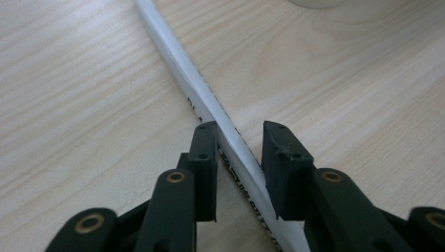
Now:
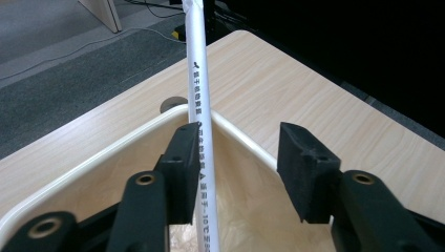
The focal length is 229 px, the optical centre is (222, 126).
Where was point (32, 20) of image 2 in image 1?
out of view
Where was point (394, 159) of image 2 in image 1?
out of view
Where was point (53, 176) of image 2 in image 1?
out of view
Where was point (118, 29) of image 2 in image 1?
out of view
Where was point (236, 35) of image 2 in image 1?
out of view
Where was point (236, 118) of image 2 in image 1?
out of view
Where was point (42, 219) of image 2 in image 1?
on the gripper
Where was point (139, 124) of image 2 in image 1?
out of view
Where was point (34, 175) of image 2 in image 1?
out of view
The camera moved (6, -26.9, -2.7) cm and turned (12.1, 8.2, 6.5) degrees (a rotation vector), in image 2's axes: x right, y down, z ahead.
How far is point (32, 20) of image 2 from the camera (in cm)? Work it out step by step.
In image 1: out of view, so can't triangulate
Estimated depth: about 149.0 cm
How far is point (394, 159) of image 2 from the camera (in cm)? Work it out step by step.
In image 1: out of view, so can't triangulate
Estimated depth: about 33.4 cm
